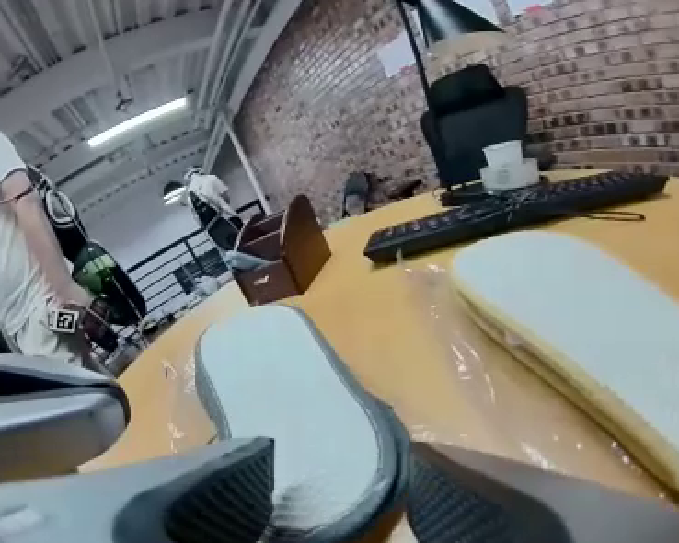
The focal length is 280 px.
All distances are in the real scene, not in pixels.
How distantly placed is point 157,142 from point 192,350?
5.27m

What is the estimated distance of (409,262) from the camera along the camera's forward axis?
0.35 meters

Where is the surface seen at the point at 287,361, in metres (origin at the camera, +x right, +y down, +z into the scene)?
(-0.038, 0.066, 0.194)

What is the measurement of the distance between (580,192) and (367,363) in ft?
1.11

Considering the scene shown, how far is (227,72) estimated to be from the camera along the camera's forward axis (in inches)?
119.21

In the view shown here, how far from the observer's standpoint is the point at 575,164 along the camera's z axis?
112.8 centimetres

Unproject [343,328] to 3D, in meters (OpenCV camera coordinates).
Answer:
(0.004, 0.056, 0.268)

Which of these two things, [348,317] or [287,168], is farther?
[287,168]

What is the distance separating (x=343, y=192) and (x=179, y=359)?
9.110 feet

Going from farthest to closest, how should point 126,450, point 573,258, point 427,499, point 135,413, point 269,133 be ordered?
point 269,133 > point 135,413 > point 126,450 > point 573,258 > point 427,499

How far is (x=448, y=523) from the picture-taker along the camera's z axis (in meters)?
0.06

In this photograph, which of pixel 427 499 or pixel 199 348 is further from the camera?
pixel 199 348

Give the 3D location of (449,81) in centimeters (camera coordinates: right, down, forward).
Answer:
(50.7, -89.3, 113.9)

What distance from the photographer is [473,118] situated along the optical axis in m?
1.16

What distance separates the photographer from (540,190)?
340mm

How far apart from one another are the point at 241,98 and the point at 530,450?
4618 mm

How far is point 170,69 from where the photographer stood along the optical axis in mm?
2758

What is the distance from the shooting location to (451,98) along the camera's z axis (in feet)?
3.83

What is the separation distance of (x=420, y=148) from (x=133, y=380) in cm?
206.9

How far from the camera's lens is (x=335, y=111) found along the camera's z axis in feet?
7.77

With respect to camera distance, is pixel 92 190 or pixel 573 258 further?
pixel 92 190

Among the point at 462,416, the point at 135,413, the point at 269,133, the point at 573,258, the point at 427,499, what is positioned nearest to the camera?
the point at 427,499

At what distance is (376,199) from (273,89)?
1854 mm
